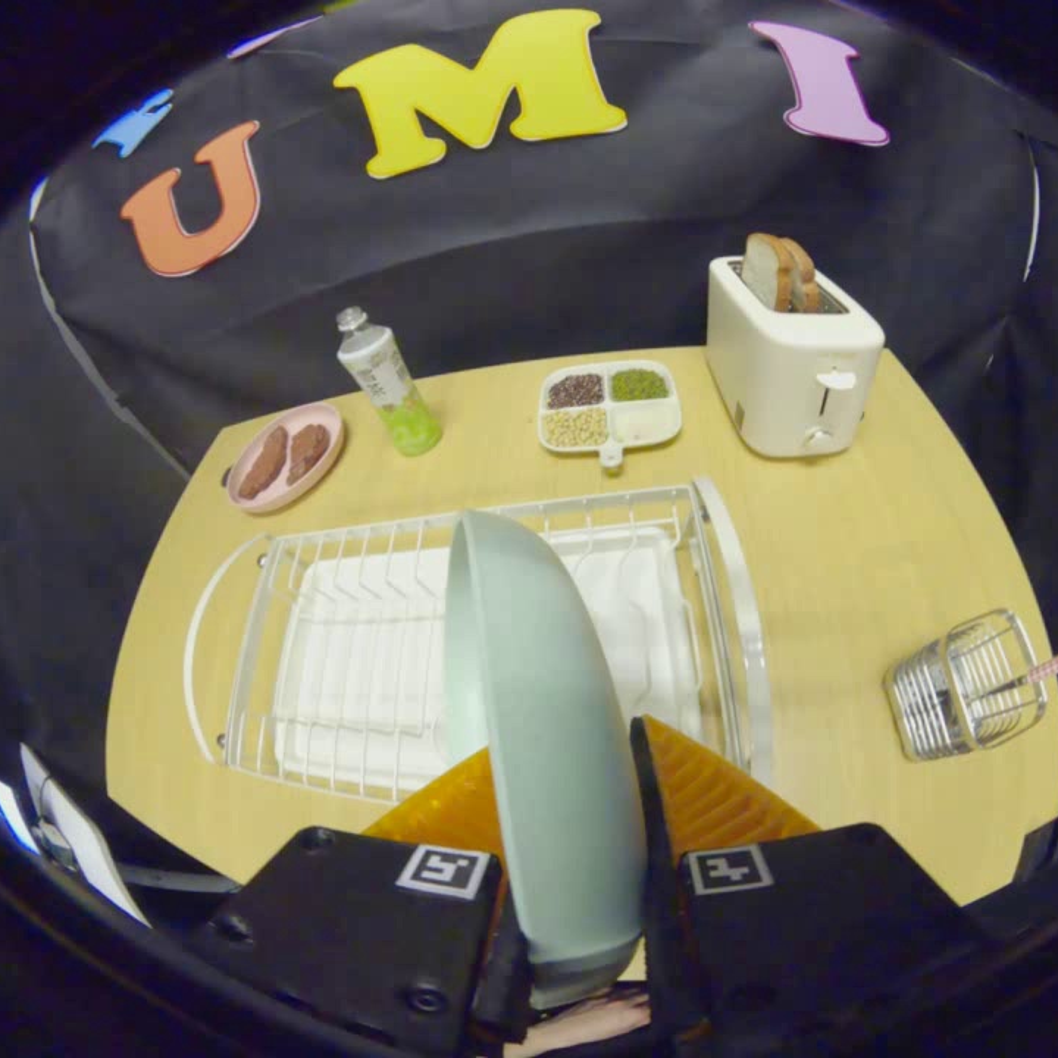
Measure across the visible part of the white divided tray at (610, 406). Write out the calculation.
True size ≈ 17.5 cm
Edges: (537, 422), (681, 407)
Apparent size = √((681 − 537)² + (422 − 407)²) = 145 px
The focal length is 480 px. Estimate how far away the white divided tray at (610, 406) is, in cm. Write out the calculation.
Depth = focal length × true size / apparent size = 480 × 17.5 / 145 = 57.9 cm
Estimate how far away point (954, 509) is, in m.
0.41
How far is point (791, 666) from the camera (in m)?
0.34
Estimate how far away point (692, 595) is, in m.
0.39
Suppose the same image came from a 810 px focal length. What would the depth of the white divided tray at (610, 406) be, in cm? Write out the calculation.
Depth = focal length × true size / apparent size = 810 × 17.5 / 145 = 97.8 cm
